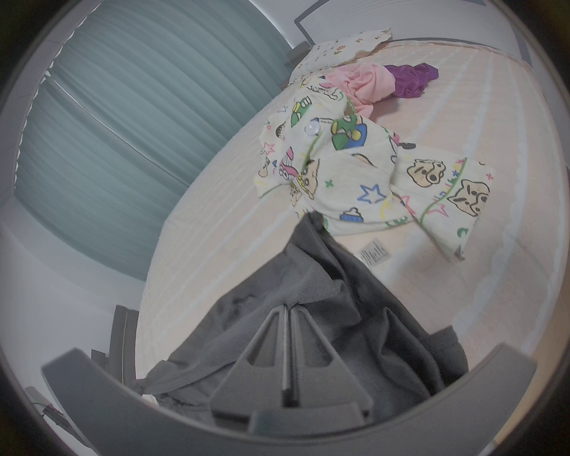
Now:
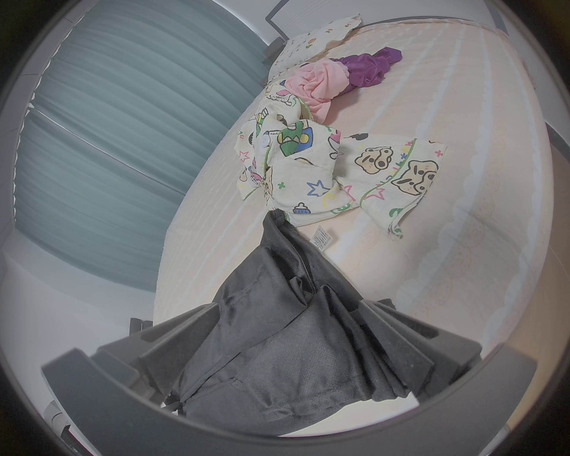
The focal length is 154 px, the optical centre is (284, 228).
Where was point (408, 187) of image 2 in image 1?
[465, 207]
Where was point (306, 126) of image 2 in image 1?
[360, 122]
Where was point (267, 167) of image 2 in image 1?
[309, 161]
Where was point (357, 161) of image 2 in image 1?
[409, 171]
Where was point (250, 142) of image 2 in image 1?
[278, 135]
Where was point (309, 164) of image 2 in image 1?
[368, 163]
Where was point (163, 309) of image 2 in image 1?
[151, 304]
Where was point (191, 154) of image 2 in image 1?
[199, 145]
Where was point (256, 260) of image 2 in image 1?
[277, 269]
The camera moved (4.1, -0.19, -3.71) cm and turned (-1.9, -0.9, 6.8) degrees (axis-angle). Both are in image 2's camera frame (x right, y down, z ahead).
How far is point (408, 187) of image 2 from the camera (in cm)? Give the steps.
Same point in image 1: (465, 207)
Lens distortion: too large to triangulate
Depth by eye ≈ 11.9 cm
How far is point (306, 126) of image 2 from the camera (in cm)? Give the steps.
Same point in image 1: (360, 122)
Lens distortion: too large to triangulate
Depth by eye ≈ 16.3 cm
